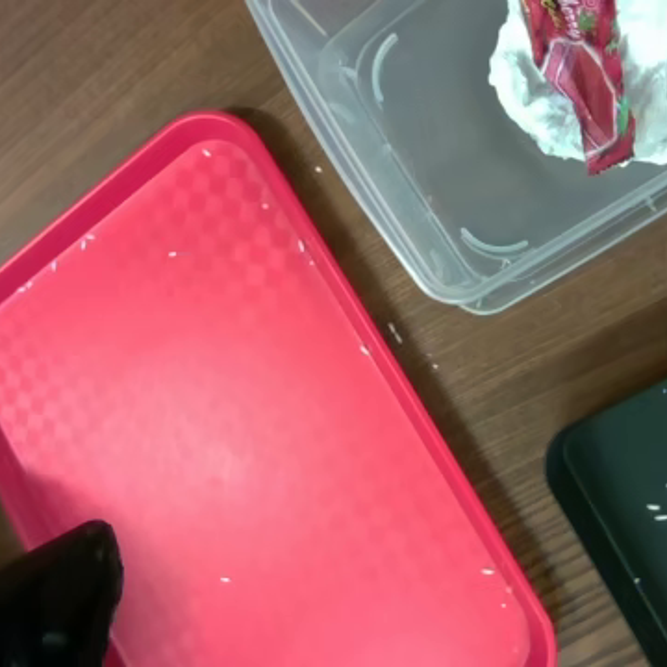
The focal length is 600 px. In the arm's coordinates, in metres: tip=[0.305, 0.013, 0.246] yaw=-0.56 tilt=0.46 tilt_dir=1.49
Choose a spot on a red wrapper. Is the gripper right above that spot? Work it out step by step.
Red wrapper: pixel (584, 84)
Where the gripper would land: (510, 382)
Offset right in the image ≈ 0.037 m
Offset up in the image ≈ 0.152 m
Image right, in the arm's axes = (cos(yaw), sin(yaw)) = (cos(-0.56), sin(-0.56)) = (0.847, -0.531)
Image up, in the arm's axes = (-sin(yaw), cos(yaw)) = (0.531, 0.847)
Move = offset right × image right + offset up × image up = 0.037 × (0.847, -0.531) + 0.152 × (0.531, 0.847) = (0.112, 0.109) m
Target = tip + move = (0.305, 0.013) + (0.112, 0.109) = (0.417, 0.122) m
Distance to move = √(0.112² + 0.109²) = 0.156 m
Lined up (within 0.02 m)? 0.156 ≥ 0.02, so no
